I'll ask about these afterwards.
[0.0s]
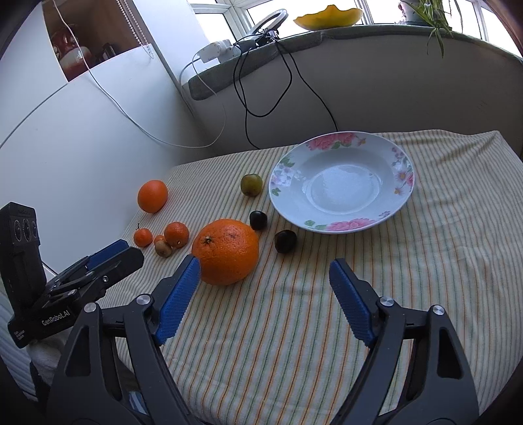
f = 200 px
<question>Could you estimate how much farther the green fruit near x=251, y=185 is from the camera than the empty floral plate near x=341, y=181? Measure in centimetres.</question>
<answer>4.0</answer>
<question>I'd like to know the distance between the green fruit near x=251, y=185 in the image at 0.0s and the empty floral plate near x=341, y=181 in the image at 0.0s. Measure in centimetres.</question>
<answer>12.4</answer>
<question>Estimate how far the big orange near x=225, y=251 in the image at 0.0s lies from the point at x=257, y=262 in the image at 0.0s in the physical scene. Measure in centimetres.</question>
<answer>4.9</answer>
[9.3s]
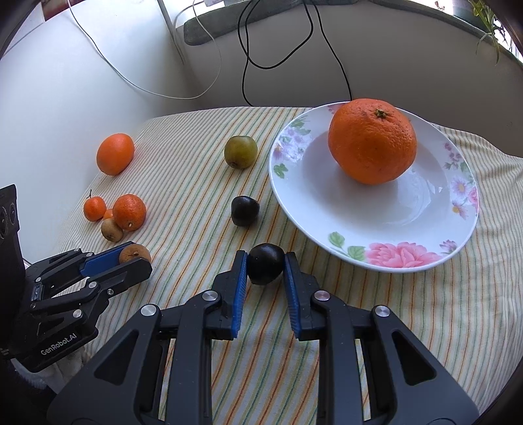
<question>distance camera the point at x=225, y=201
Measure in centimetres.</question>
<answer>17.9</answer>
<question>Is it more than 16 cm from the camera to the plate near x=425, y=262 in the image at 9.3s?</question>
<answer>no</answer>
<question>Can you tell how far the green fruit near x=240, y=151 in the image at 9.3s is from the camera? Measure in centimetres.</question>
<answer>18.3</answer>
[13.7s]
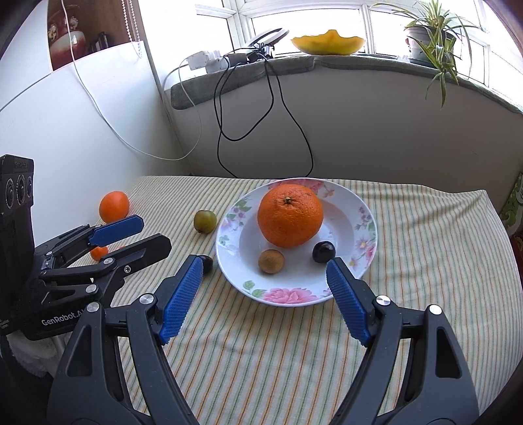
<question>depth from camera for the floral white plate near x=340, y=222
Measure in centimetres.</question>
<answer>22.9</answer>
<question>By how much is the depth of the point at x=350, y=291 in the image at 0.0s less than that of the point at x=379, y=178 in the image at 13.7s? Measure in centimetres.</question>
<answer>38.5</answer>
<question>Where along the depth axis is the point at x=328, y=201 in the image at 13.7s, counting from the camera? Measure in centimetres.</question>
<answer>25.0</answer>
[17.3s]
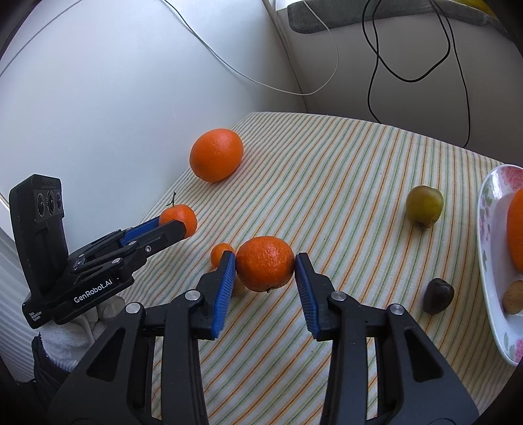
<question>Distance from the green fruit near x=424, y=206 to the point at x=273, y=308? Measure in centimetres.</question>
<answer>13.5</answer>
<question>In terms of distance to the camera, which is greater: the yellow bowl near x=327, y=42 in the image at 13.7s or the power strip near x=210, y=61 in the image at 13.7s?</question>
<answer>power strip</answer>
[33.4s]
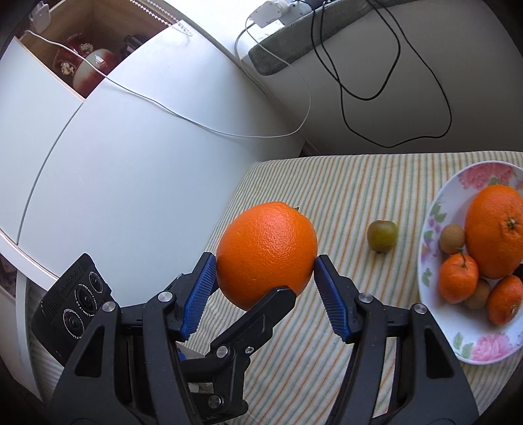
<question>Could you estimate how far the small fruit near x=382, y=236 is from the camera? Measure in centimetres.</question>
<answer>16.3</answer>
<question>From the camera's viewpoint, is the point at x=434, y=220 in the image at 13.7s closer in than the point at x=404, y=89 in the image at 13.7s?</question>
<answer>yes</answer>
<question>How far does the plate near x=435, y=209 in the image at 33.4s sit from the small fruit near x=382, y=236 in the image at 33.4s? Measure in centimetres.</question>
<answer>5.8</answer>
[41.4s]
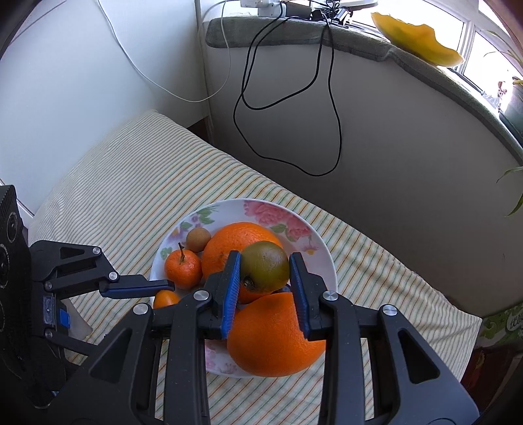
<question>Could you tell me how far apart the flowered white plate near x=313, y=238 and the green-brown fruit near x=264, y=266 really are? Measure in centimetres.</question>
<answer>9.6</answer>
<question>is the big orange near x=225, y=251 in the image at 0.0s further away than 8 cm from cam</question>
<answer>yes</answer>
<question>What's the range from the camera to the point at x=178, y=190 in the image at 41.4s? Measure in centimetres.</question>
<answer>26.3</answer>
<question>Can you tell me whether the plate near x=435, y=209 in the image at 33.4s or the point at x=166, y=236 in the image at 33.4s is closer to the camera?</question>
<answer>plate near x=435, y=209 in the image at 33.4s</answer>
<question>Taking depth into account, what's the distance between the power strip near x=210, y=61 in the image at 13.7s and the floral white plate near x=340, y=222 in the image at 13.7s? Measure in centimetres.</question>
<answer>50.6</answer>
